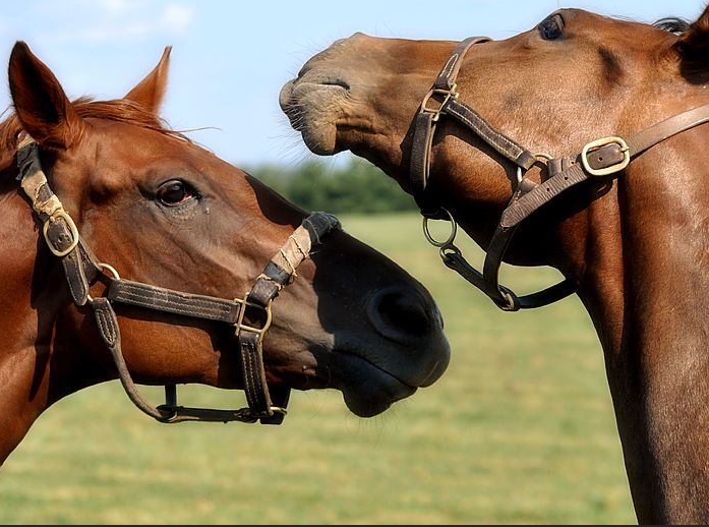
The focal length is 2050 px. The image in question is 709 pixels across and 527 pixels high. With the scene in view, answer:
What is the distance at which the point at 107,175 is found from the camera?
24.9 feet

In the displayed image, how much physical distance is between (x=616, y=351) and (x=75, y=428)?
28.3 metres

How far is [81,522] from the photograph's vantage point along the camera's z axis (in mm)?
22652

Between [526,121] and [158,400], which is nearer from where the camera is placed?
[526,121]

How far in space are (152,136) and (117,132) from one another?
0.57 ft

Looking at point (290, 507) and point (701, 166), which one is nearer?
point (701, 166)

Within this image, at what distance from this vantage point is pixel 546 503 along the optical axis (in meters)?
25.3

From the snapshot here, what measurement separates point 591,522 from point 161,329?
53.1 ft

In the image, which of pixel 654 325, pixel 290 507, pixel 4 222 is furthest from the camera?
pixel 290 507

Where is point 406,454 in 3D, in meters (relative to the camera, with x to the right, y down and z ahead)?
(0.79, 2.90, 31.05)

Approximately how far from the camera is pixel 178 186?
7.76 m

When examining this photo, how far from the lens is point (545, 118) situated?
6.78m

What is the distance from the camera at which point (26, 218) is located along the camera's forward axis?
7.63 meters

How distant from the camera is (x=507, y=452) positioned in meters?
30.9

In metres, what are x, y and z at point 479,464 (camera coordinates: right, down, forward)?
(1.79, 2.88, 29.32)

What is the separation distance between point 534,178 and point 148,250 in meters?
1.68

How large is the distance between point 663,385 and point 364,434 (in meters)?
27.4

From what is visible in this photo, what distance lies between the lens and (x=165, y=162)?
7776 millimetres

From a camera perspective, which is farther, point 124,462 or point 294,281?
point 124,462

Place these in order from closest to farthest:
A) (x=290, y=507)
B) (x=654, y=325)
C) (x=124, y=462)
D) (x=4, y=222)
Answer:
(x=654, y=325) → (x=4, y=222) → (x=290, y=507) → (x=124, y=462)

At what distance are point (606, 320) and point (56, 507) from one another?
1799 cm

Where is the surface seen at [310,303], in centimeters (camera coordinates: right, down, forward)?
(-17, 15, 785)

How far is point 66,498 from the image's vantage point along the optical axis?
25.1 metres
